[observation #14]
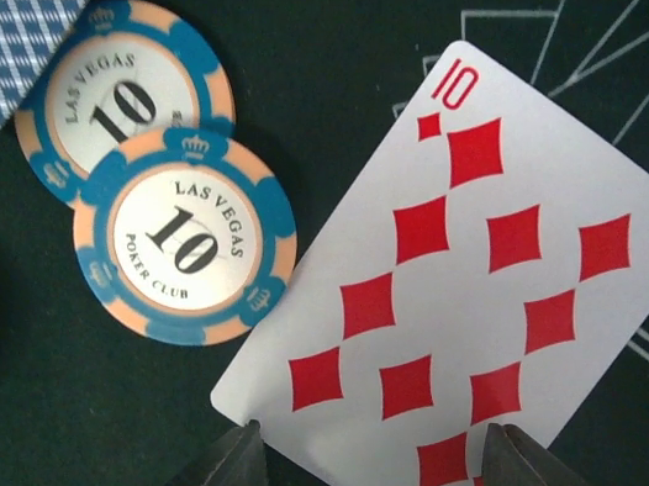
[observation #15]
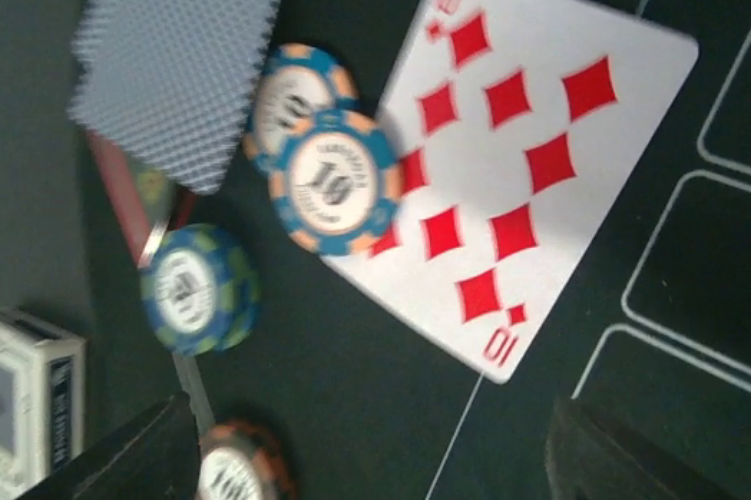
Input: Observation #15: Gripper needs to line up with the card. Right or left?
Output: right
